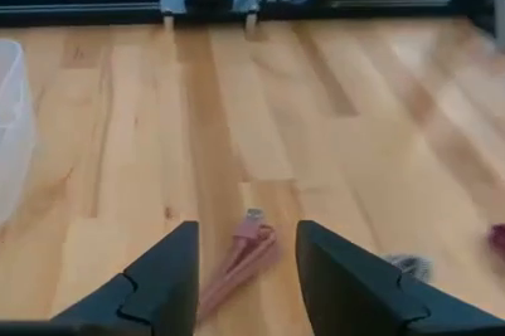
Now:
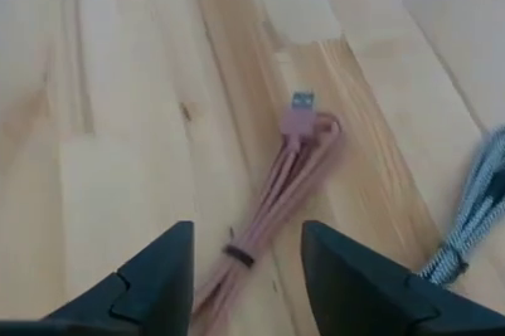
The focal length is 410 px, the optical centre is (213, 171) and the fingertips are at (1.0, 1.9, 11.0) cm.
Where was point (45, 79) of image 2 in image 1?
[70, 173]
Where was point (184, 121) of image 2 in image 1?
[165, 218]
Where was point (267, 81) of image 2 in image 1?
[231, 200]
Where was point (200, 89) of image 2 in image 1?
[180, 199]
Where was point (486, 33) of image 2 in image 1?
[395, 193]
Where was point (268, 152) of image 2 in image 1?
[222, 247]
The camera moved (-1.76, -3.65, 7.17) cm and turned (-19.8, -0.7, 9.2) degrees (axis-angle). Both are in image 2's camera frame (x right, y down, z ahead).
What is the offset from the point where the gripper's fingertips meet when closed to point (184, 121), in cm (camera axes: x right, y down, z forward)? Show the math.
In image 1: (165, 218)
Lens distortion: small
Corrected for the turn = (165, 218) rotated by (19.8, 0.7, -9.2) degrees = (166, 82)
Parallax in y = 82 - 121 = -39 px
Pixels from centre = 82 - 171 = -89 px
Depth = (focal length * move down - pixels from centre * move ahead) / parallax = (410 * (-3.65) - (-89) * 7.17) / (-39) = (-1496.5 - (-638.13)) / (-39) = -858.37 / (-39) = 22.0 cm
Right of the camera = (x - centre x) * depth / focal length = (184 - 213) * 22.0 / 410 = -1.6 cm
Down from the camera = (y - centre y) * depth / focal length = (121 - 171) * 22.0 / 410 = -2.7 cm
From the fingertips = (right, down, depth) - fingertips = (-1.6, -2.7, 22.0) - (1.0, 1.9, 11.0) = (-2.6, -4.6, 11.0) cm
If I closed now, would that point be between the fingertips? no
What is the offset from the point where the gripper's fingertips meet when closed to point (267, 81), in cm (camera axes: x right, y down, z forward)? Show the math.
In image 1: (231, 200)
Lens distortion: small
Corrected for the turn = (231, 200) rotated by (19.8, 0.7, -9.2) degrees = (230, 52)
Parallax in x = 230 - 267 = -37 px
Pixels from centre = 230 - 213 = 17 px
Depth = (focal length * move right - pixels from centre * move ahead) / parallax = (410 * (-1.76) - 17 * 7.17) / (-37) = (-721.6 - 121.89) / (-37) = -843.49 / (-37) = 22.8 cm
Right of the camera = (x - centre x) * depth / focal length = (267 - 213) * 22.8 / 410 = 3.0 cm
Down from the camera = (y - centre y) * depth / focal length = (81 - 171) * 22.8 / 410 = -5.0 cm
From the fingertips = (right, down, depth) - fingertips = (3.0, -5.0, 22.8) - (1.0, 1.9, 11.0) = (2.0, -6.9, 11.8) cm
If I closed now, would that point be between the fingertips? no
